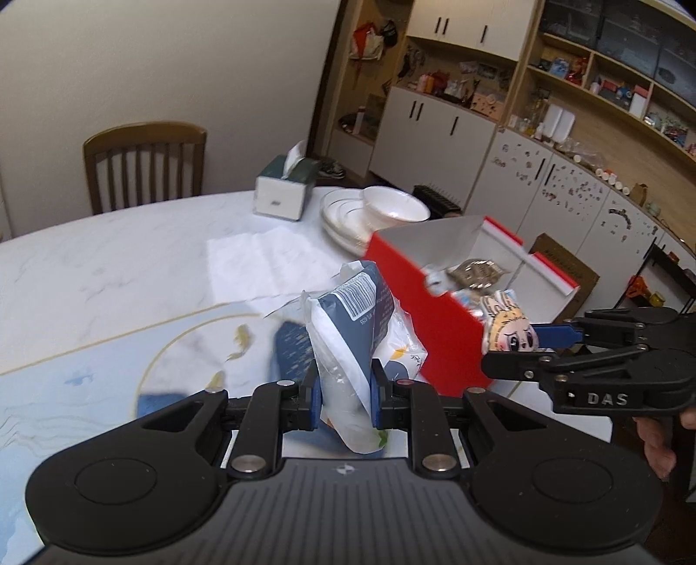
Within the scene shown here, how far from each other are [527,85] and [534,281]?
76.41 inches

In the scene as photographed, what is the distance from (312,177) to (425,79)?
7.282 ft

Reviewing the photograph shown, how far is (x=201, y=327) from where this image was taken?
34.5 cm

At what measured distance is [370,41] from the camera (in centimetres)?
235.9

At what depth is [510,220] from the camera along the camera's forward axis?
1.864m

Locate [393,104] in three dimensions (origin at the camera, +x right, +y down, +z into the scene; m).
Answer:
(0.397, -1.500, 2.328)

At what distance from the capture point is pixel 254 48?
0.923 metres

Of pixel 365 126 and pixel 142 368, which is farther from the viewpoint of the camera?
pixel 365 126

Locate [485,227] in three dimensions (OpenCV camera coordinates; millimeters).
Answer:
(251, -110, 536)

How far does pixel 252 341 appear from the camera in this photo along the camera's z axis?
0.349m

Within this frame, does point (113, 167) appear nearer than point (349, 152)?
Yes

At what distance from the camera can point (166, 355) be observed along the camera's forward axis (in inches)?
11.95

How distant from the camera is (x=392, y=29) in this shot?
2323 mm

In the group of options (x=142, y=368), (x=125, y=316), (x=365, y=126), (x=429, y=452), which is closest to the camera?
(x=429, y=452)

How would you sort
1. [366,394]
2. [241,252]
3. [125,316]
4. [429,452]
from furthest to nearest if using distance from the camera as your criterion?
[241,252], [125,316], [366,394], [429,452]

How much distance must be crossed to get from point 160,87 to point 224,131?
326 millimetres

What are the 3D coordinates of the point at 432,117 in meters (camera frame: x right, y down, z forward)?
(0.646, -1.258, 2.096)

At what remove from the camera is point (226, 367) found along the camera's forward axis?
1.036ft

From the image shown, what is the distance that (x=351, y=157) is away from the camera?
2905mm

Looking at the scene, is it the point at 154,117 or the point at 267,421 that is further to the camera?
the point at 154,117

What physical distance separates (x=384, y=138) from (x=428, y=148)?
471 mm

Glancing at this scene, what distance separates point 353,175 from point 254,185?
179.8 cm

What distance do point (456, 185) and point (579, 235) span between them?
3.047ft
